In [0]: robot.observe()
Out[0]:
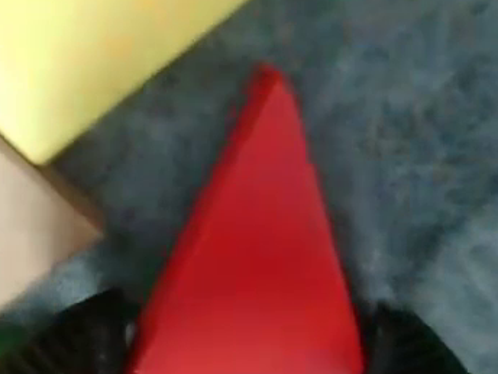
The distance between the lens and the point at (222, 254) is 102 mm.
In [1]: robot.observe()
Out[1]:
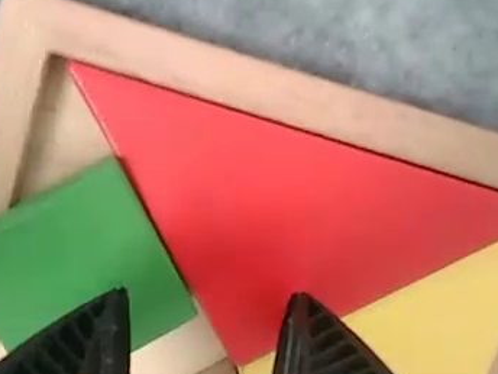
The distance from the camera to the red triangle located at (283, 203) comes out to 127 mm.
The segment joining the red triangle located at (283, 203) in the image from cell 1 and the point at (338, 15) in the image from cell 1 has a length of 36 mm.
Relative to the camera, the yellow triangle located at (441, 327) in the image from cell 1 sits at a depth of 136 mm.
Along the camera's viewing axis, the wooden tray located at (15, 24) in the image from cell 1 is 116 mm out.
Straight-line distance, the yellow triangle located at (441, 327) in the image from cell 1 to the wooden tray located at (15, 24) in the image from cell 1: 100 mm.
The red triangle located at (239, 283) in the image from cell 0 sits 105 mm from the camera.
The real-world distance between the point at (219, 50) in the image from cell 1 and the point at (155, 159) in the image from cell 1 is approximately 23 mm.
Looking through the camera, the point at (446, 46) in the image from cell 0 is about 96 mm away.
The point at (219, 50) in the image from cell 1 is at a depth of 120 mm.
